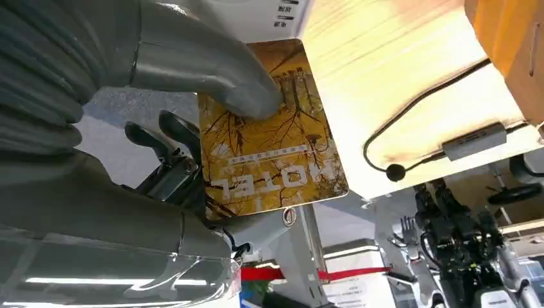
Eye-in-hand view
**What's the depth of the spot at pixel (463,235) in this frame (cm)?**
171.4 centimetres

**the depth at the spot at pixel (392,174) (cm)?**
38.0 centimetres

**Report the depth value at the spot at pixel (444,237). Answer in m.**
1.697 metres

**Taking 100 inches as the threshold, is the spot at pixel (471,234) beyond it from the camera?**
no

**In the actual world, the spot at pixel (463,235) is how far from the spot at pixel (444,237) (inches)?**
5.3 inches

